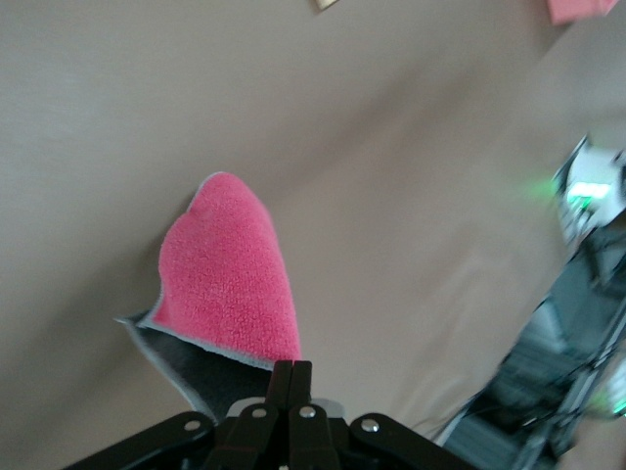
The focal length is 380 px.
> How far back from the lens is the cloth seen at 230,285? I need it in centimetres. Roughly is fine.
Roughly 20 centimetres.
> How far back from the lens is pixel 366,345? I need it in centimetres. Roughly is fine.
Roughly 66 centimetres.
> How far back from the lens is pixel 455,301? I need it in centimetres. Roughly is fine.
Roughly 78 centimetres.
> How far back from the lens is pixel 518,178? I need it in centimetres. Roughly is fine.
Roughly 85 centimetres.
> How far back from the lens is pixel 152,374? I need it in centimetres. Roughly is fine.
Roughly 47 centimetres.
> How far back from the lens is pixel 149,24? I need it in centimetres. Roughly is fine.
Roughly 42 centimetres.
